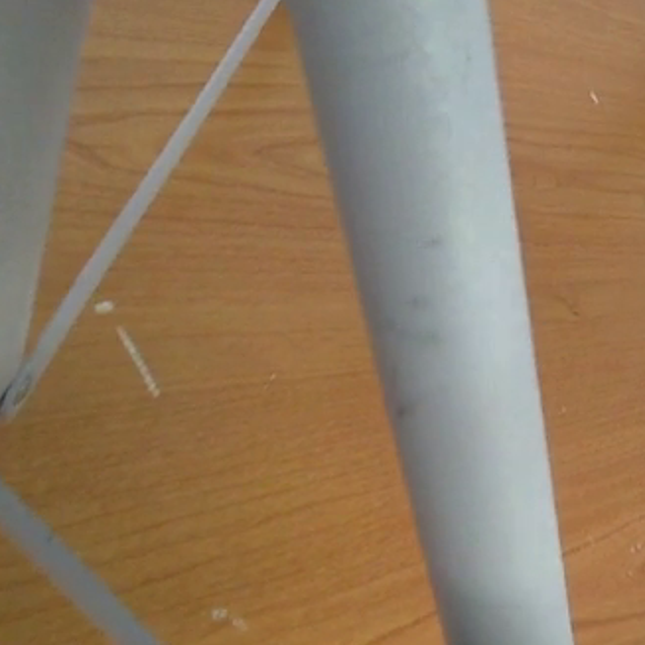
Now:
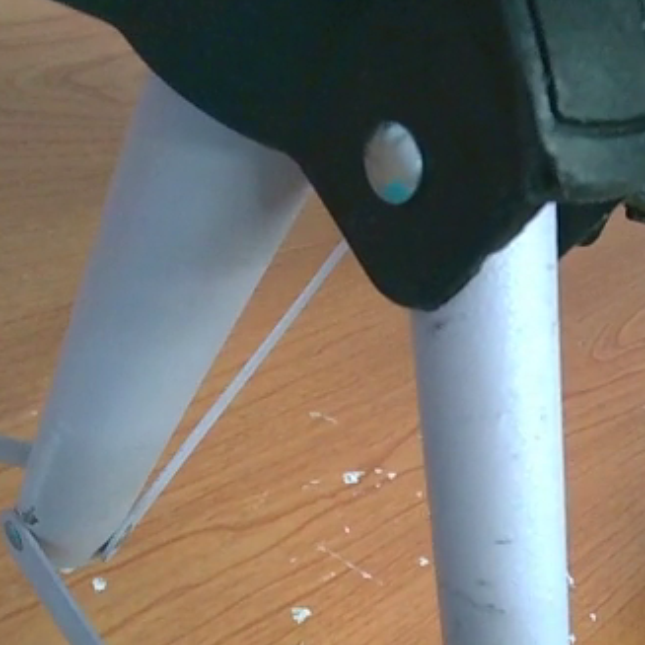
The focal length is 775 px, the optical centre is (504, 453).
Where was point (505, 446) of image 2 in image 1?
moved
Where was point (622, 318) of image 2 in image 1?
out of view
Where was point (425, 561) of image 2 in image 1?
out of view
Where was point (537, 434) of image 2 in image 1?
moved
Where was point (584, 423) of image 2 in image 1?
out of view
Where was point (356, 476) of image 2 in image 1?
out of view
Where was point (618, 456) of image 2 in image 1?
out of view
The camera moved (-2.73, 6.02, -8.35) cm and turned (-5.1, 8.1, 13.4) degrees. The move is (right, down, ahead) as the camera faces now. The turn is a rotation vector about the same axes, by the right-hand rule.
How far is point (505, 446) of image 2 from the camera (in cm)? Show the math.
In image 1: it moved, so can't triangulate
Depth ≈ 6.6 cm
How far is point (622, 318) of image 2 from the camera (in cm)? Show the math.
In image 1: out of view, so can't triangulate
Depth ≈ 43.4 cm
